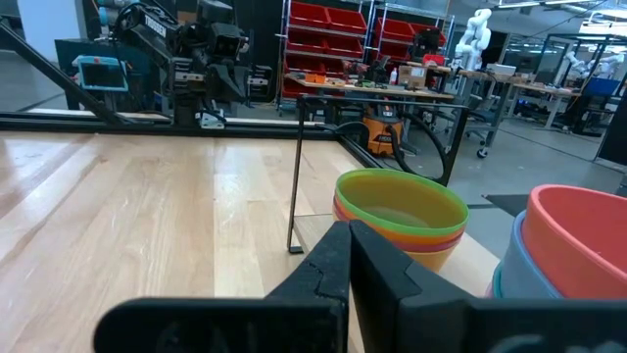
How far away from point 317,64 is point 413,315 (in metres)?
4.274

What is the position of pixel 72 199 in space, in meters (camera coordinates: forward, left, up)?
(0.415, 0.322, -0.028)

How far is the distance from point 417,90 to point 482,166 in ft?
3.351

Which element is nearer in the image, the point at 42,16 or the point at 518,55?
the point at 42,16

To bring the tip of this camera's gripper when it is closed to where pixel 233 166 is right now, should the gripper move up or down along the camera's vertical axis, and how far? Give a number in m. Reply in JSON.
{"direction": "up", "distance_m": 0.041}

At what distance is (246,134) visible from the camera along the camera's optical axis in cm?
73.1

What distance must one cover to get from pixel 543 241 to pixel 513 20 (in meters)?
6.084

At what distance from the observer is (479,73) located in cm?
306.8

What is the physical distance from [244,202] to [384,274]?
414 mm

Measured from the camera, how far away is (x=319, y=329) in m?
0.035

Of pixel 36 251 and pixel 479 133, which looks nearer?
pixel 36 251

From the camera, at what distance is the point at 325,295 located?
5.8 centimetres

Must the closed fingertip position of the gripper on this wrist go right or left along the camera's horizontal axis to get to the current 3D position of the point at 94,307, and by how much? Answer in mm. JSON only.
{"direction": "left", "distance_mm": 203}

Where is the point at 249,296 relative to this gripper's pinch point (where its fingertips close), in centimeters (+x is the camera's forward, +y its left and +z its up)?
(19.6, 7.4, -9.6)

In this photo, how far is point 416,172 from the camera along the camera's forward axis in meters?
2.894

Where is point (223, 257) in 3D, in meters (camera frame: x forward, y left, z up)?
(0.352, 0.101, -0.088)

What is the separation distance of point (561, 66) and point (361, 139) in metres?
5.519

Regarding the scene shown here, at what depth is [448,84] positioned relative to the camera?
352.5 centimetres

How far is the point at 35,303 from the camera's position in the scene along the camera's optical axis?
0.882 feet

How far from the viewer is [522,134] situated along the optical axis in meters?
4.753

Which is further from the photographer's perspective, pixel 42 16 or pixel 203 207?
pixel 42 16

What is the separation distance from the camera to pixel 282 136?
0.755 m

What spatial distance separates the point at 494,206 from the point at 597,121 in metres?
3.704

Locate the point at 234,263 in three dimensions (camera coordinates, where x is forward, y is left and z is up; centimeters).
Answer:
(34.6, 8.8, -9.3)

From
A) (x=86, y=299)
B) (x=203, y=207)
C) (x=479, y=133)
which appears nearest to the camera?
(x=86, y=299)

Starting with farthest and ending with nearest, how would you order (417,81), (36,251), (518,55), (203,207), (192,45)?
(518,55) > (417,81) > (192,45) > (203,207) > (36,251)

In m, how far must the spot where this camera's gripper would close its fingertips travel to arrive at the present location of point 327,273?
0.042
